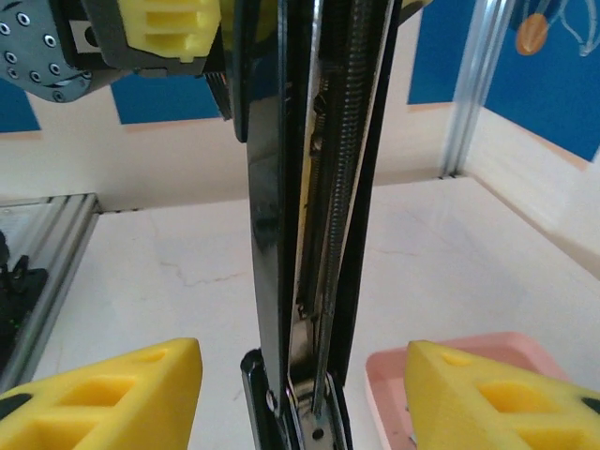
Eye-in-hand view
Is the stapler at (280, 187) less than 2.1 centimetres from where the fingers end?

No.

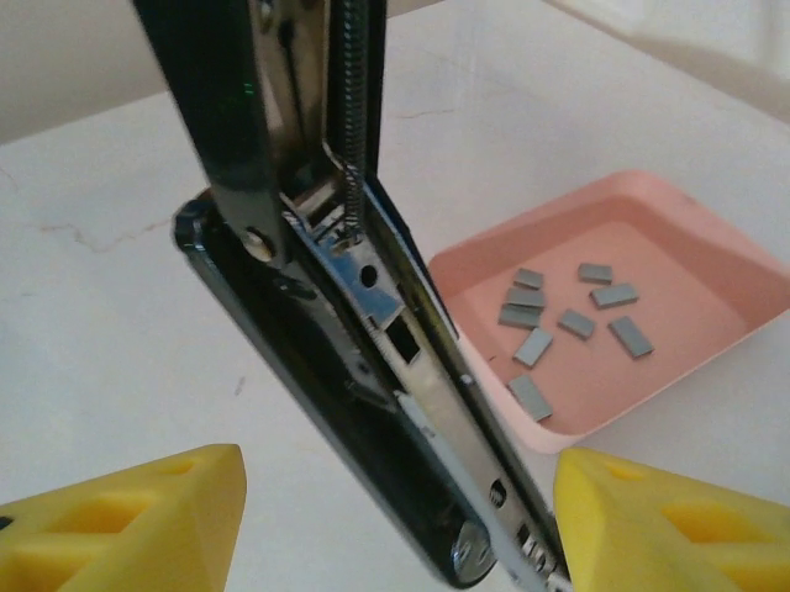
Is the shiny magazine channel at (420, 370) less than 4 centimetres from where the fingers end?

Yes.

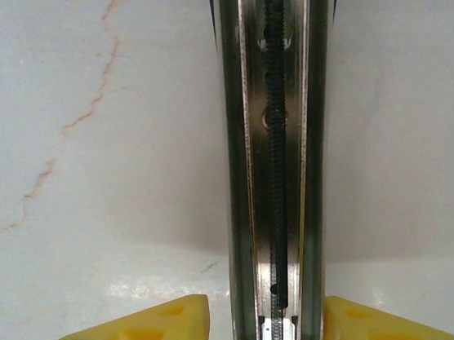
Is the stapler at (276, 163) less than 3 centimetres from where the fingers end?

No.

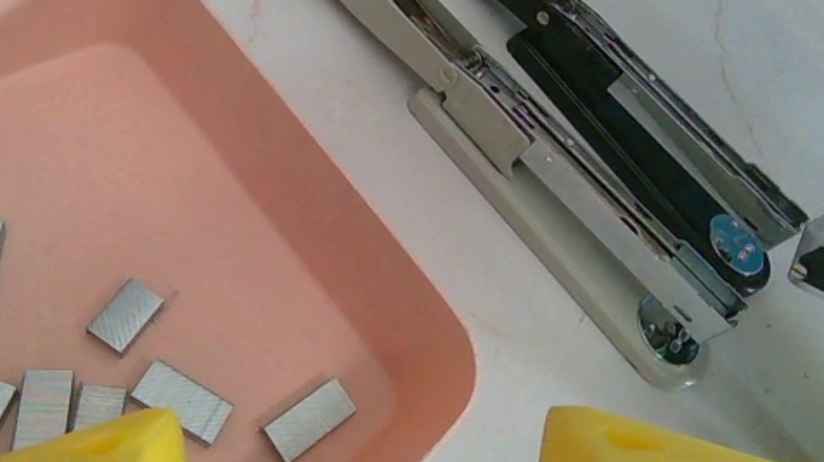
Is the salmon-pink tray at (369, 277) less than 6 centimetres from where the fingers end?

No.

